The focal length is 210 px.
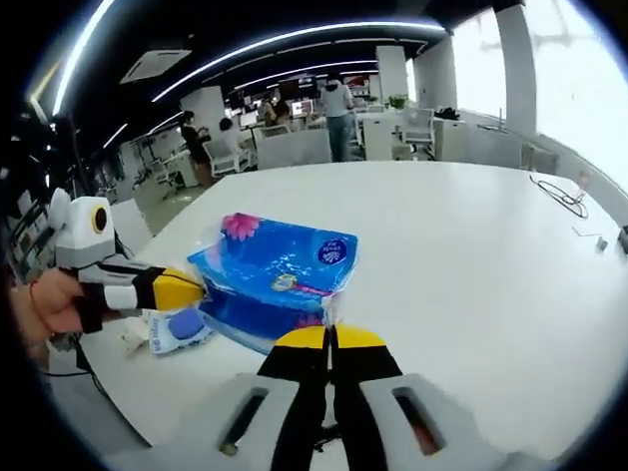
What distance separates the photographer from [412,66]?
407.7cm

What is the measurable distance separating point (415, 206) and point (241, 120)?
142.40 inches

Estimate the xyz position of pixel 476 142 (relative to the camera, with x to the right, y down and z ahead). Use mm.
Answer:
(2475, -1428, 2275)

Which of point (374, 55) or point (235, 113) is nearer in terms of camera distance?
point (235, 113)

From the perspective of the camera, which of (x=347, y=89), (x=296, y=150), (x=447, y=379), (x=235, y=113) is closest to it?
(x=447, y=379)

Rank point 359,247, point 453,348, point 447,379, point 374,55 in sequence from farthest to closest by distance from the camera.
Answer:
point 374,55, point 359,247, point 453,348, point 447,379

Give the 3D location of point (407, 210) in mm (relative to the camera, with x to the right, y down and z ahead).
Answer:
(266, -72, 554)

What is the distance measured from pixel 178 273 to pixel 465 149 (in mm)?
3535

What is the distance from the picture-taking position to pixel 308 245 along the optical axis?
151 millimetres

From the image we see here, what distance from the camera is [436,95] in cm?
361.1

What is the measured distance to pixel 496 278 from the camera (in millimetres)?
301

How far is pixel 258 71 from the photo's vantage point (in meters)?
4.19

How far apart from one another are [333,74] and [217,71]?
12.963 feet

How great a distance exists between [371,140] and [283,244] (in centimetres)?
302.7

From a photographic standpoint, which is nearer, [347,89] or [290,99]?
[347,89]

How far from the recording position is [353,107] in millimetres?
2403

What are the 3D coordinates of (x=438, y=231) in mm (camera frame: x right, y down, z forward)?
(308, -10, 457)

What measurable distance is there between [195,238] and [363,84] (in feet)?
18.88

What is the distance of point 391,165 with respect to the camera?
867 millimetres

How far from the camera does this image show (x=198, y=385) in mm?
245

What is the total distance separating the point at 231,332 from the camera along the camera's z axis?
6.00 inches

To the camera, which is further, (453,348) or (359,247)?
(359,247)

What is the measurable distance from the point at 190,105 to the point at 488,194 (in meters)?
6.54
